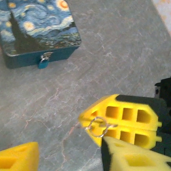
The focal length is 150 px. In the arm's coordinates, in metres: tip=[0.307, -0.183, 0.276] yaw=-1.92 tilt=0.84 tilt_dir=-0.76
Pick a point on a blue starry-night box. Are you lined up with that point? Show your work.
Blue starry-night box: pixel (36, 27)
Spot straight below the gripper: (20, 138)
Offset right in the picture: about 0.006 m
Offset up in the picture: about 0.226 m
Picture right, in the arm's axes = (cos(yaw), sin(yaw)) = (cos(-1.92), sin(-1.92)) = (-0.342, -0.940)
Picture up, in the arm's axes = (-sin(yaw), cos(yaw)) = (0.940, -0.342)
Move = offset right * picture right + offset up * picture up = 0.006 * (-0.342, -0.940) + 0.226 * (0.940, -0.342) = (0.210, -0.083) m
New position = tip + move = (0.307, -0.183) + (0.210, -0.083) = (0.517, -0.266) m
Length of the move = sqrt(0.210^2 + (-0.083)^2) = 0.226 m
Lined up (within 0.02 m)? 0.226 >= 0.02, so no
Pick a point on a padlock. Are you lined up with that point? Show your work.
Padlock: pixel (43, 63)
Spot straight below the gripper: (20, 138)
Offset right in the picture: about 0.039 m
Offset up in the picture: about 0.172 m
Picture right, in the arm's axes = (cos(yaw), sin(yaw)) = (cos(-1.92), sin(-1.92)) = (-0.342, -0.940)
Picture up, in the arm's axes = (-sin(yaw), cos(yaw)) = (0.940, -0.342)
Move = offset right * picture right + offset up * picture up = 0.039 * (-0.342, -0.940) + 0.172 * (0.940, -0.342) = (0.148, -0.095) m
New position = tip + move = (0.307, -0.183) + (0.148, -0.095) = (0.455, -0.278) m
Length of the move = sqrt(0.148^2 + (-0.095)^2) = 0.176 m
Lined up (within 0.02 m)? 0.176 >= 0.02, so no
